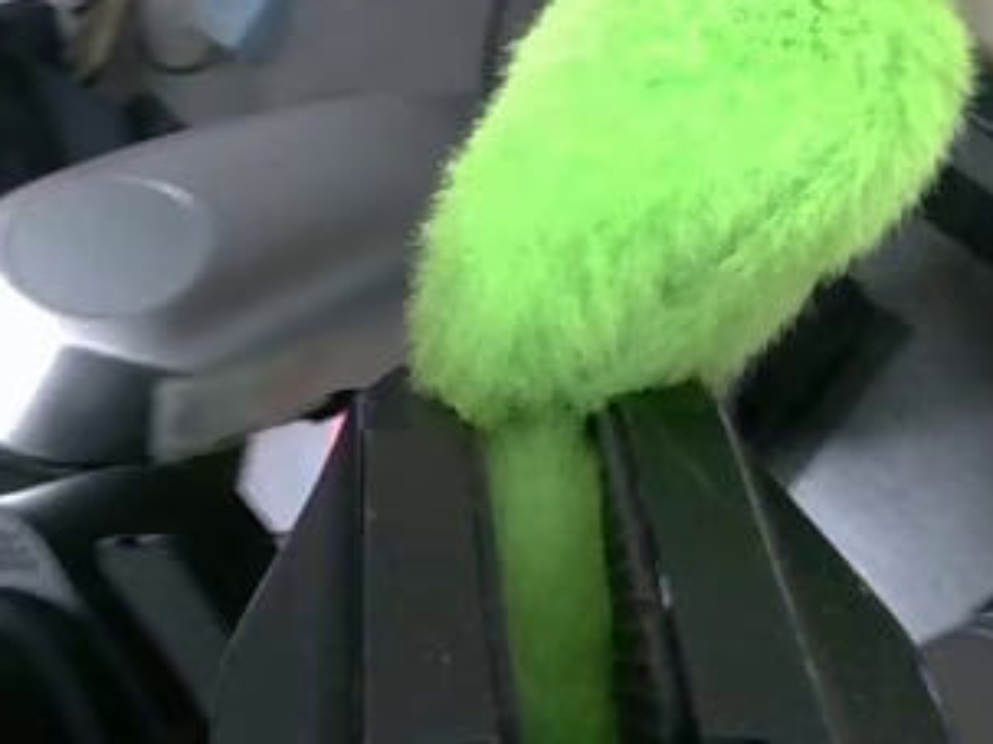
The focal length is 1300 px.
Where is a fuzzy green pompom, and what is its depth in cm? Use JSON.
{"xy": [735, 93], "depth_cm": 7.5}
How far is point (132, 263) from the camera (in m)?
0.34
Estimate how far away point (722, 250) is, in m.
0.08
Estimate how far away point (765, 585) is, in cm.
6.8
